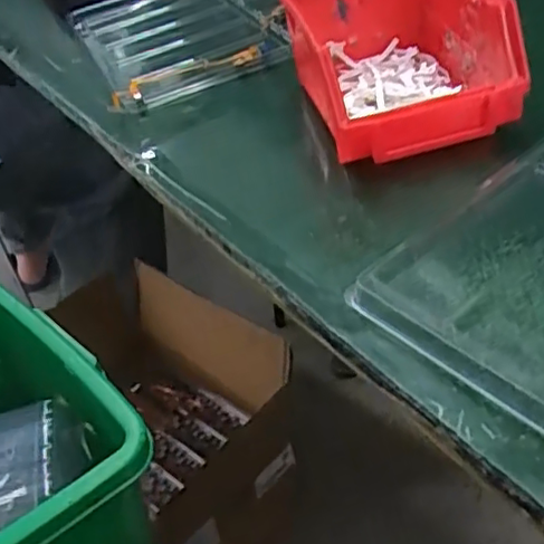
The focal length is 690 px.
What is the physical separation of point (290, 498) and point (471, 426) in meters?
0.77

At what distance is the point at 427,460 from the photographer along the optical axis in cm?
111.2

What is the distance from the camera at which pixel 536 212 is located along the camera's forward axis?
34.2 centimetres

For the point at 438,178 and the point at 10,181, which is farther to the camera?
the point at 10,181

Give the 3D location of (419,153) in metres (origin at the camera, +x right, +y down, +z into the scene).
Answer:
(0.082, -0.066, 0.383)

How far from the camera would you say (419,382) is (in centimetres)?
28.1

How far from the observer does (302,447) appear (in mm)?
1054

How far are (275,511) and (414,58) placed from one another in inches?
26.75

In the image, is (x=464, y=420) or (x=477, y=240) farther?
(x=477, y=240)

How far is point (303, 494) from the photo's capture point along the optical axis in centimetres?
99.6

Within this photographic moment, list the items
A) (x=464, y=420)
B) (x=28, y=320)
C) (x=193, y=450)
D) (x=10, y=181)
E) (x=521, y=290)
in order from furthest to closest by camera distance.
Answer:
(x=10, y=181) > (x=193, y=450) > (x=28, y=320) > (x=521, y=290) > (x=464, y=420)

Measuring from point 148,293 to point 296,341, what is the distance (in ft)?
1.21

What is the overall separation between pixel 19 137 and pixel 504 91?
797 millimetres

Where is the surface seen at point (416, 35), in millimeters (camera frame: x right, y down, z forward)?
(101, -166, 482)

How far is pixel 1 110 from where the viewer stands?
978mm

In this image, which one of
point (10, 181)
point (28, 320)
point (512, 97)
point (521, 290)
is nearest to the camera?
point (521, 290)

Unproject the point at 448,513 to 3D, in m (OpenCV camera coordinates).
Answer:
(0.260, 0.357, 1.047)

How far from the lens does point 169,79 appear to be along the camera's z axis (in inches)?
20.36

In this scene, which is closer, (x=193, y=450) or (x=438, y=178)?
(x=438, y=178)

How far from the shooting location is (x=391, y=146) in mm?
379

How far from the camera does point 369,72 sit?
470 millimetres

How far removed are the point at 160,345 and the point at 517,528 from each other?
0.58m

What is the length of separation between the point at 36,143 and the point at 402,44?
66.8 centimetres
